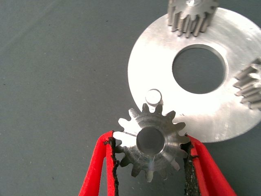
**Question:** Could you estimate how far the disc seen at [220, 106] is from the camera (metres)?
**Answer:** about 0.139 metres

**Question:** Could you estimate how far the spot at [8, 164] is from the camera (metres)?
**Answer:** about 0.164 metres

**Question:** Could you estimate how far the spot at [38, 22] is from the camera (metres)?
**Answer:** about 0.191 metres

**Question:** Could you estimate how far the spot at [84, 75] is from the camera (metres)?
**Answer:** about 0.170 metres

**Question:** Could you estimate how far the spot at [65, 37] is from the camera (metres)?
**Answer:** about 0.181 metres

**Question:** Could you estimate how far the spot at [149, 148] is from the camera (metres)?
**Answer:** about 0.080 metres

